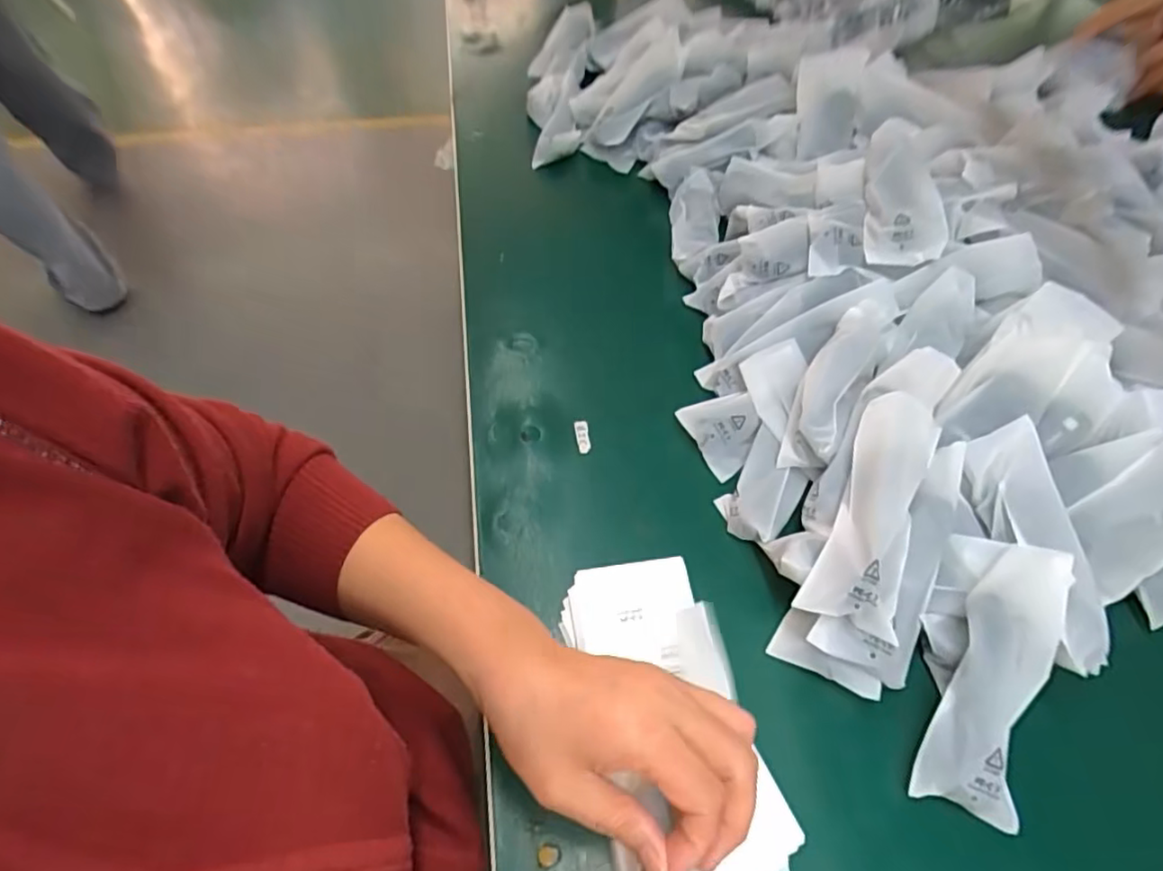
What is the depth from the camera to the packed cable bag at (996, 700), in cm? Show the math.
Edges: (1016, 543), (973, 814)
Actual span across the view ≈ 15.5 cm
Apparent span = √((1016 - 973)² + (814 - 543)²) = 274 px
Focal length ≈ 630 px
Depth = focal length · actual span / apparent span = 630 · 15.5 / 274 = 35.6 cm
